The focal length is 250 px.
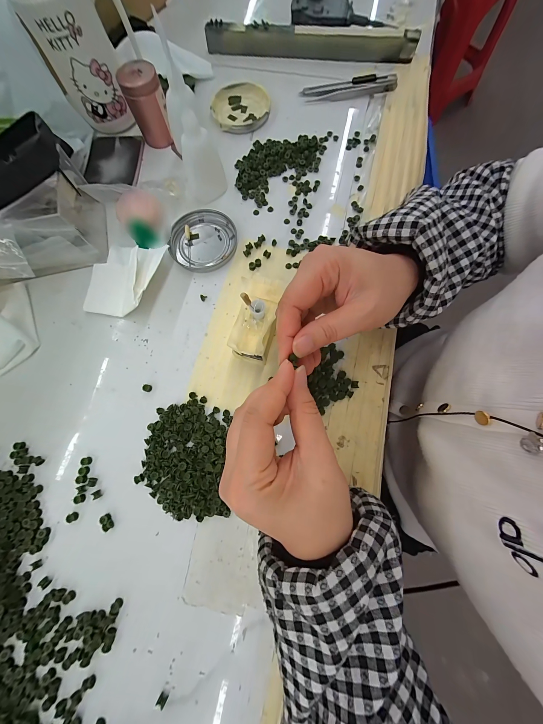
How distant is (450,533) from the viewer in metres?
0.190

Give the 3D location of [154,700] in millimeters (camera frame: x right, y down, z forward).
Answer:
(-91, 264, 195)

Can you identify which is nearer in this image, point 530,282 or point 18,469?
point 530,282

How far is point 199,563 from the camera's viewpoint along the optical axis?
0.219m

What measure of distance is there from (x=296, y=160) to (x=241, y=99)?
0.452 feet

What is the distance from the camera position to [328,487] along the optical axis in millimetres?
143

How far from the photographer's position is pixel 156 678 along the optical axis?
0.200m

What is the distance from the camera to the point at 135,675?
0.659 feet

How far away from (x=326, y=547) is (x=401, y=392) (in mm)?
239

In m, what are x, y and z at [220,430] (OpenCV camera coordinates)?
(-0.048, 0.065, 0.235)

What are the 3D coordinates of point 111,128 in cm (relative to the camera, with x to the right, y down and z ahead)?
(-21.3, -31.1, 33.2)

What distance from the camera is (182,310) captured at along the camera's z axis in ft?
0.915

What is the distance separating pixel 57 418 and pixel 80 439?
0.111 feet

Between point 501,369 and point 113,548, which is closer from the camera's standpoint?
point 501,369

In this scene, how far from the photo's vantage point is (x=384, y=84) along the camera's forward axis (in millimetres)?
340

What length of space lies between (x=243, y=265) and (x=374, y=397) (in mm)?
202

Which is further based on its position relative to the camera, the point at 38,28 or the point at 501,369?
the point at 38,28

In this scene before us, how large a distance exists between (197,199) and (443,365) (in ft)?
1.084

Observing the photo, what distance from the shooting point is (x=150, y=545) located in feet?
0.733

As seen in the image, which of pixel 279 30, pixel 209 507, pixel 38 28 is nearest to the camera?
pixel 209 507

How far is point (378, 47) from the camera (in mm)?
347

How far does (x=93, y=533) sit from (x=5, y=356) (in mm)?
200

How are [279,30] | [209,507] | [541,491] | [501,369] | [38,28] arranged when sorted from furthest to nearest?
[279,30] > [38,28] > [209,507] > [501,369] > [541,491]
